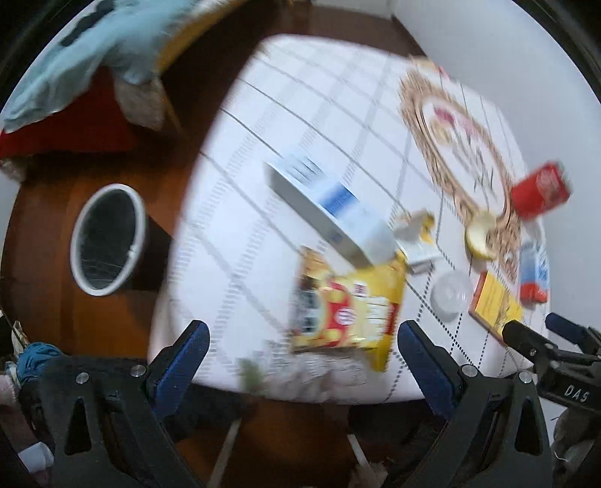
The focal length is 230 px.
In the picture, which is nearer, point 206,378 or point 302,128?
point 206,378

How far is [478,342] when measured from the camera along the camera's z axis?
0.183 meters

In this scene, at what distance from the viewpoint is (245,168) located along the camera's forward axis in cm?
20.6

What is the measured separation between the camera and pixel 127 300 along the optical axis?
1.857 feet

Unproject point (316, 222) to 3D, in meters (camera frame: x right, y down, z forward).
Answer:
(0.012, -0.027, 0.189)

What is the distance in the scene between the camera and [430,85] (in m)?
0.276

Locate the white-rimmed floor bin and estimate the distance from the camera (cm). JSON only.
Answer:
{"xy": [109, 240], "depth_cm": 44.5}

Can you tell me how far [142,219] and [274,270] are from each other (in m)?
0.331

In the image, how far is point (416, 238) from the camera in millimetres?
202

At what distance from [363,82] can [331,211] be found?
240mm

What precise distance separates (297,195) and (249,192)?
48 mm

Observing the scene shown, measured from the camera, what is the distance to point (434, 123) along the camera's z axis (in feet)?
0.813

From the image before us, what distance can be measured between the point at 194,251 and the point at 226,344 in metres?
0.083

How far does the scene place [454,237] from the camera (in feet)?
0.682

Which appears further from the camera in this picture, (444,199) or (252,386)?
(444,199)

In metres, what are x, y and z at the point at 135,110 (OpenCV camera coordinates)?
(-0.472, -0.408, 0.423)

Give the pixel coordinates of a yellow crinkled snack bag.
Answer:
[348,308]

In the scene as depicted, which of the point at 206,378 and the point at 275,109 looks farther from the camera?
the point at 275,109

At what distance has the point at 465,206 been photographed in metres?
0.219
